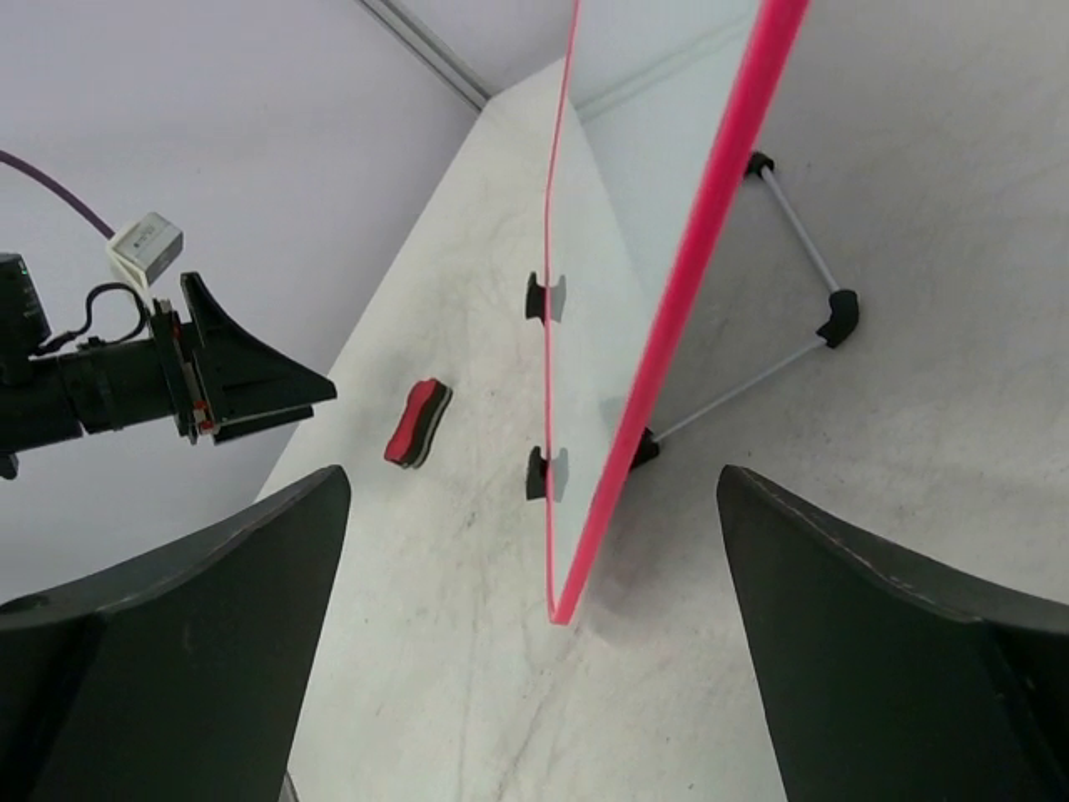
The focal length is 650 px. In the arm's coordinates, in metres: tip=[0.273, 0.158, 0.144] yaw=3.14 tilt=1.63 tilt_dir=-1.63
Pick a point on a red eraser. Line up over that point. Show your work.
Red eraser: at (428, 400)
Where the gripper would land: (816, 657)
Offset right in the image ≈ -0.228 m
Offset up in the image ≈ 0.270 m
Image right, in the arm's axes = (cos(yaw), sin(yaw)) = (cos(3.14), sin(3.14)) = (-1.000, 0.002)
Image up, in the arm's axes = (-sin(yaw), cos(yaw)) = (-0.002, -1.000)
Move = offset right · image right + offset up · image up = -0.228 · (-1.000, 0.002) + 0.270 · (-0.002, -1.000) = (0.227, -0.270) m
New position = tip + move = (0.273, 0.158) + (0.227, -0.270) = (0.500, -0.112) m
Length of the move = √(0.227² + (-0.270)²) = 0.353 m
Lined up already (within 0.02 m)? 0.353 ≥ 0.02, so no
